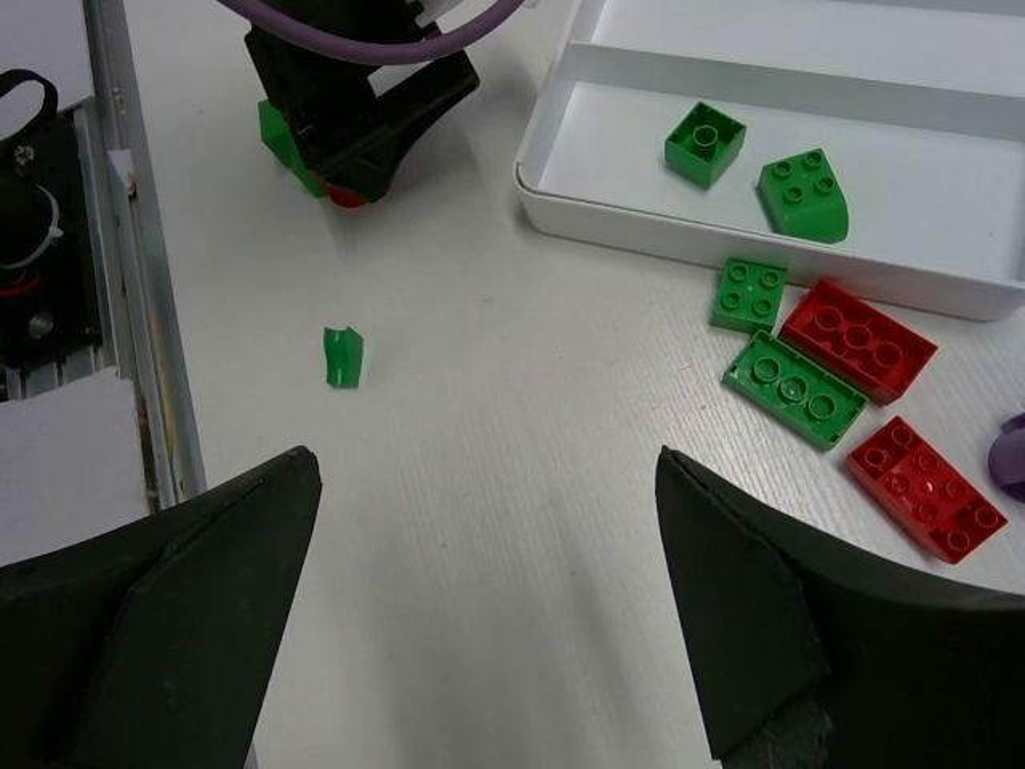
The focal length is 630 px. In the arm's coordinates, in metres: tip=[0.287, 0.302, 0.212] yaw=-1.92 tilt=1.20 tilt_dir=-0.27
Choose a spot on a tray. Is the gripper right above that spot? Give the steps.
Tray: at (908, 88)
Spot straight below the gripper: (570, 534)
Error right in the image ≈ 0.184 m
Error up in the image ≈ 0.221 m
Image right, in the arm's axes = (cos(yaw), sin(yaw)) = (cos(-1.92), sin(-1.92)) = (-0.342, -0.940)
Image up, in the arm's axes = (-sin(yaw), cos(yaw)) = (0.940, -0.342)
Move = error right × image right + error up × image up = 0.184 × (-0.342, -0.940) + 0.221 × (0.940, -0.342) = (0.145, -0.249) m
New position = tip + move = (0.287, 0.302) + (0.145, -0.249) = (0.432, 0.053) m
Length of the move = √(0.145² + (-0.249)²) = 0.288 m
Lined up (within 0.02 m)? 0.288 ≥ 0.02, so no
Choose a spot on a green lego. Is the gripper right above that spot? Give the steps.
Green lego: at (798, 188)
Spot straight below the gripper: (570, 534)
Error right in the image ≈ 0.126 m
Error up in the image ≈ 0.172 m
Image right, in the arm's axes = (cos(yaw), sin(yaw)) = (cos(-1.92), sin(-1.92)) = (-0.342, -0.940)
Image up, in the arm's axes = (-sin(yaw), cos(yaw)) = (0.940, -0.342)
Move = error right × image right + error up × image up = 0.126 × (-0.342, -0.940) + 0.172 × (0.940, -0.342) = (0.119, -0.177) m
New position = tip + move = (0.287, 0.302) + (0.119, -0.177) = (0.406, 0.125) m
Length of the move = √(0.119² + (-0.177)²) = 0.213 m
Lined up (within 0.02 m)? 0.213 ≥ 0.02, so no
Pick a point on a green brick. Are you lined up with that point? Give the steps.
Green brick: at (771, 372)
Spot straight below the gripper: (570, 534)
Error right in the image ≈ 0.108 m
Error up in the image ≈ 0.082 m
Image right, in the arm's axes = (cos(yaw), sin(yaw)) = (cos(-1.92), sin(-1.92)) = (-0.342, -0.940)
Image up, in the arm's axes = (-sin(yaw), cos(yaw)) = (0.940, -0.342)
Move = error right × image right + error up × image up = 0.108 × (-0.342, -0.940) + 0.082 × (0.940, -0.342) = (0.040, -0.130) m
New position = tip + move = (0.287, 0.302) + (0.040, -0.130) = (0.327, 0.172) m
Length of the move = √(0.040² + (-0.130)²) = 0.136 m
Lined up (within 0.02 m)? 0.136 ≥ 0.02, so no
